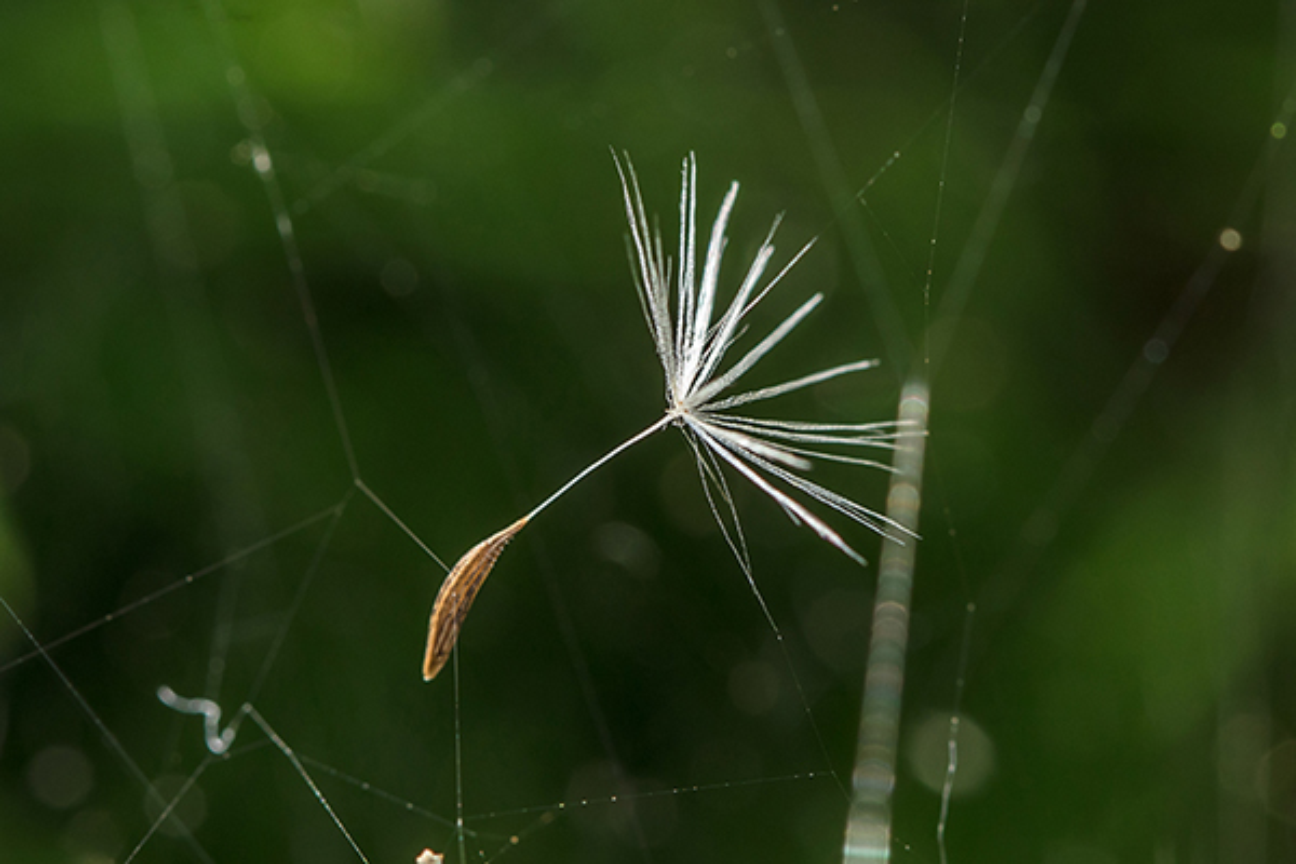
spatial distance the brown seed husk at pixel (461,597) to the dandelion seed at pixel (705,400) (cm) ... 0.8
